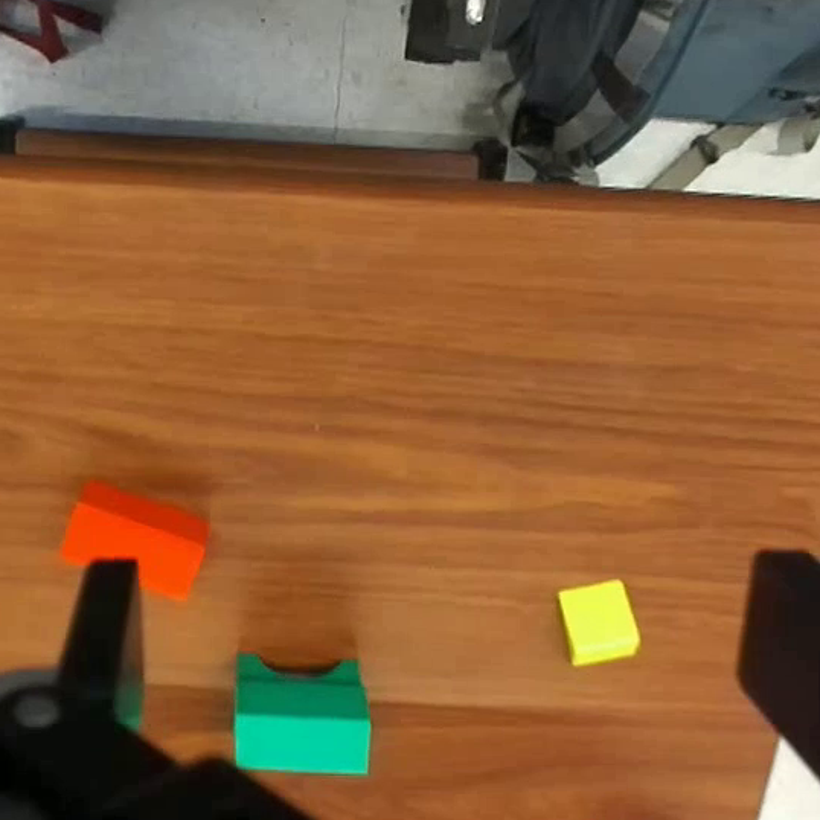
Suppose the image is rotated 180 degrees. Which of the orange block at <134, 537> or the green block at <301, 735> would end up nearer the bottom edge?
Options: the green block | the orange block
the orange block
Sweeping the orange block at <134, 537> farther from the green block at <301, 735>: fingers go on which side of the orange block at <134, 537>, right or left, in the camera view?
Options: left | right
right
Suppose the green block at <301, 735> leans over sideways onto the orange block at <134, 537>. Which side of the green block at <301, 735> should be propped, left or right, camera's view?
Options: right | left
left
